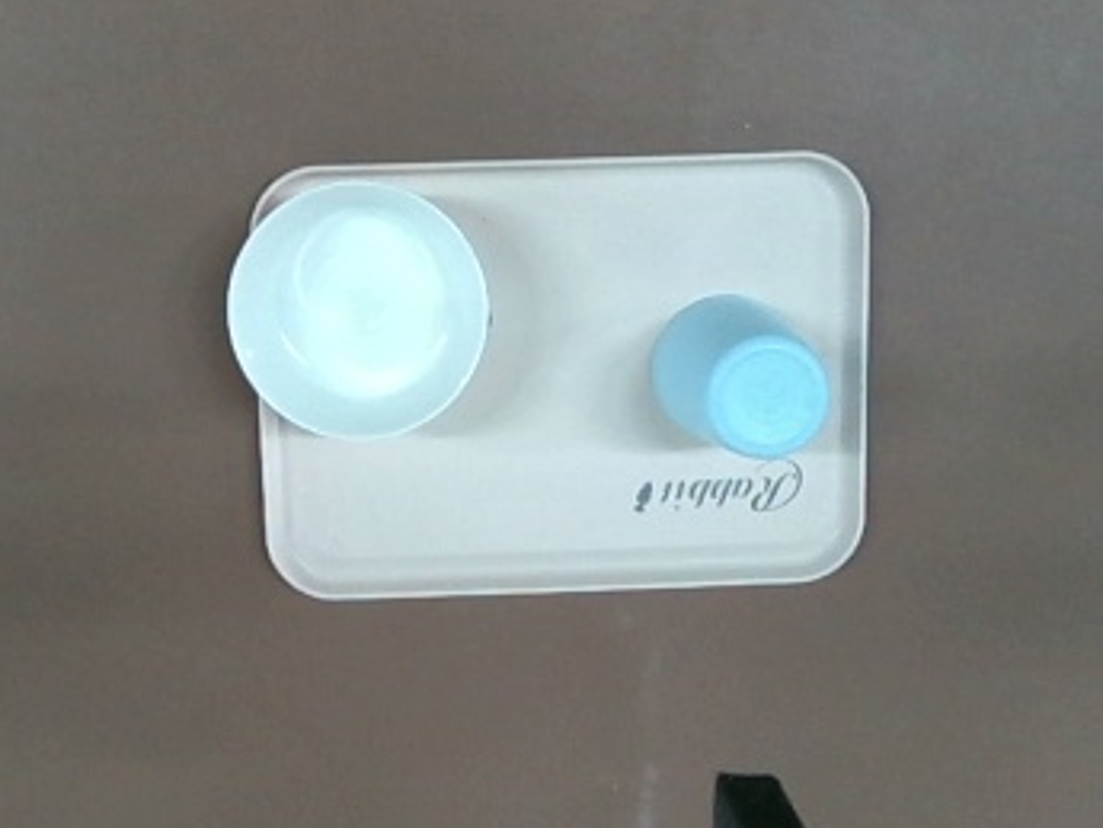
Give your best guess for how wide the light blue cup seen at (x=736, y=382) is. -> roughly 6.3 cm
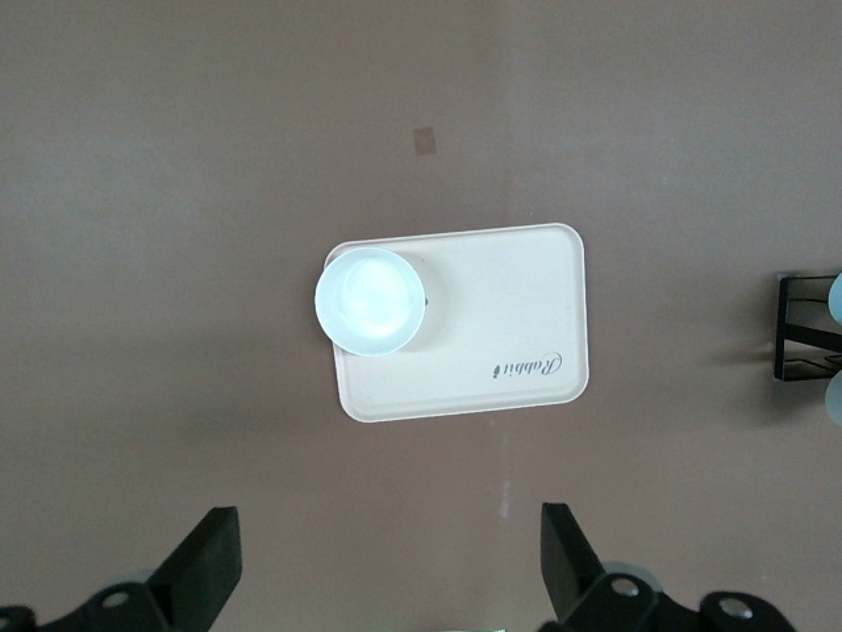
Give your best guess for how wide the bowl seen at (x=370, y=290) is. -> roughly 11.9 cm
